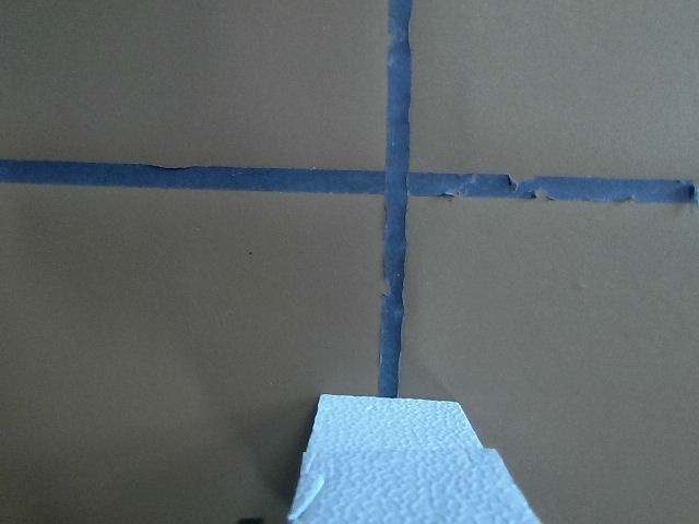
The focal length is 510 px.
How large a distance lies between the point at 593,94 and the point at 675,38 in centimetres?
4.2

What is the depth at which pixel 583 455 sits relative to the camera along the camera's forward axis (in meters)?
0.219

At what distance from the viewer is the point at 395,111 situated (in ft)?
0.699

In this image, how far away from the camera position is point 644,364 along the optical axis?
0.712 feet

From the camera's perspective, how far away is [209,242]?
0.708ft

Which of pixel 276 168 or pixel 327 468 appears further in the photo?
pixel 276 168

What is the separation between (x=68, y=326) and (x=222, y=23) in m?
0.144

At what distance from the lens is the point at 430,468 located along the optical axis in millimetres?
141

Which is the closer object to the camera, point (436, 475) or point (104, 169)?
point (436, 475)

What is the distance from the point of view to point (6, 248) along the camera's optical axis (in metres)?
0.216

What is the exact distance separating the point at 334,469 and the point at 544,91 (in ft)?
0.561

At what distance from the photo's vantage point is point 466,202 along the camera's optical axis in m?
0.214

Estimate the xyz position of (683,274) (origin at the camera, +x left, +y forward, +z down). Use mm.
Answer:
(-142, 215, 4)

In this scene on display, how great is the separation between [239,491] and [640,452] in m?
0.174

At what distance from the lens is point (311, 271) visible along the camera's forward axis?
216 mm

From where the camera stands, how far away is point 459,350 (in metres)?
0.217

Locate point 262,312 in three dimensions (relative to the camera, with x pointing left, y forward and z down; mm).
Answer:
(37, 217, 20)

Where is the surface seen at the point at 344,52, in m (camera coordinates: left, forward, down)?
(0.002, 0.212, -0.089)

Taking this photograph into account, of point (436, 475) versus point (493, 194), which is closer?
point (436, 475)

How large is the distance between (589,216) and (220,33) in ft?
0.568

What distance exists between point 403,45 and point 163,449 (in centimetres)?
20.0
